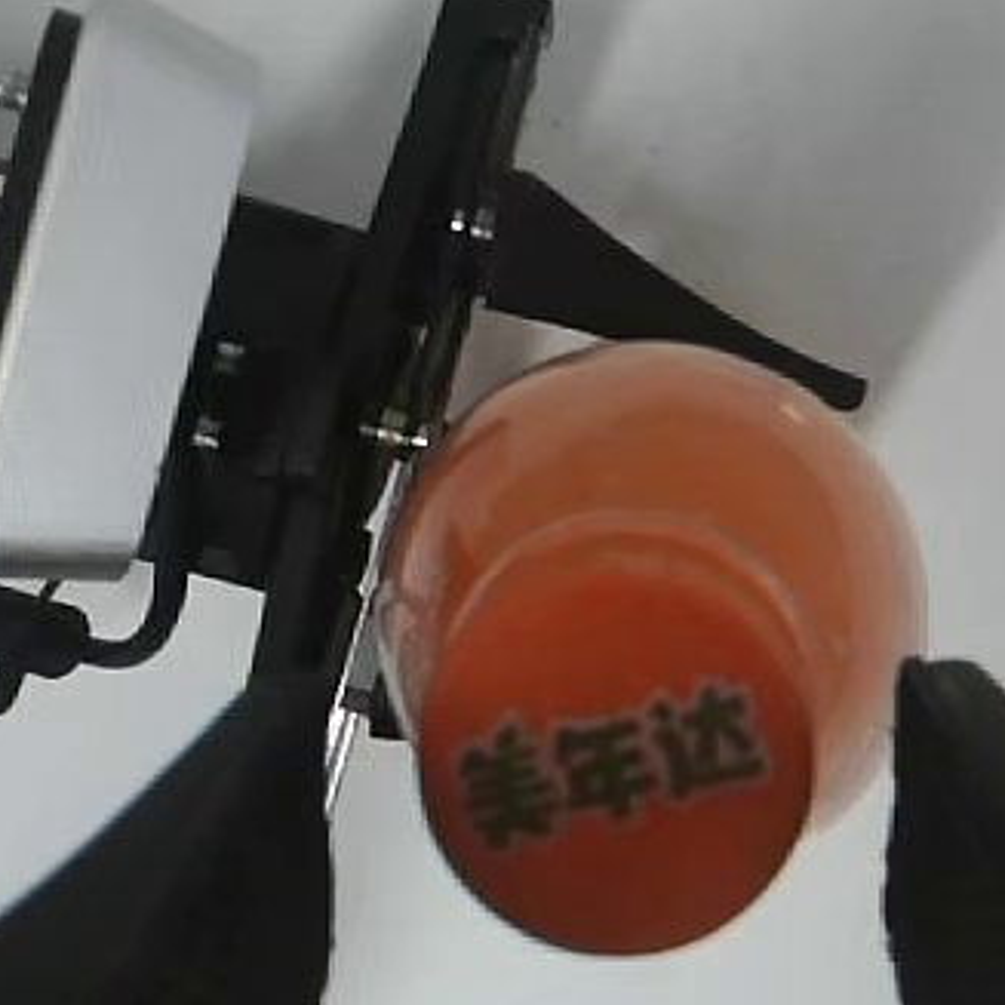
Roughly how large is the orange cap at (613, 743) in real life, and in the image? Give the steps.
Actual size ≈ 2.8 cm
Endpoints: (567, 542), (660, 946)
Size in the image = √((660 - 567)² + (946 - 542)²) = 415 px
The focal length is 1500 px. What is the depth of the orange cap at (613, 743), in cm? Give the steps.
Distance from the camera = focal length × actual size / size in the image = 1500 × 2.8 / 415 = 10.1 cm
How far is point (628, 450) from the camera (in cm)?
14.0
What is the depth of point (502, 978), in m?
0.357
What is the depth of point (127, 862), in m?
0.089
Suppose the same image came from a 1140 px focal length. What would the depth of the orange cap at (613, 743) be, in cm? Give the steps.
Distance from the camera = focal length × actual size / size in the image = 1140 × 2.8 / 415 = 7.7 cm
